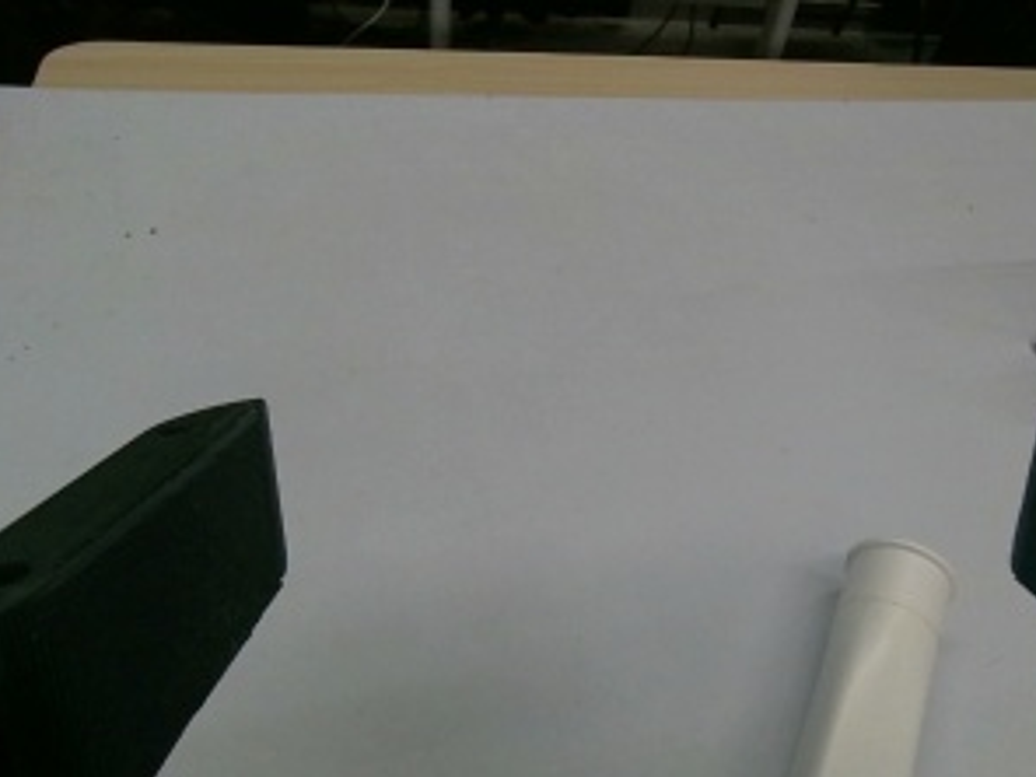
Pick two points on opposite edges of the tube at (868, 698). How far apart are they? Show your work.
Real size ≈ 2.2 cm
Opposite edges: (818, 684), (922, 714)
Size in the image = sqrt((922 - 818)^2 + (714 - 684)^2) = 108 px
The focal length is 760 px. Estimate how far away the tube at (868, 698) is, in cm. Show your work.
Distance from the camera = focal length * real size / size in the image = 760 * 2.2 / 108 = 15.5 cm
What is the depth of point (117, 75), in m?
0.357
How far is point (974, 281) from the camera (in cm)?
31.9
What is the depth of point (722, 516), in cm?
21.4
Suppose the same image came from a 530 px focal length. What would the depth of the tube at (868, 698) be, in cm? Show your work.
Distance from the camera = focal length * real size / size in the image = 530 * 2.2 / 108 = 10.8 cm
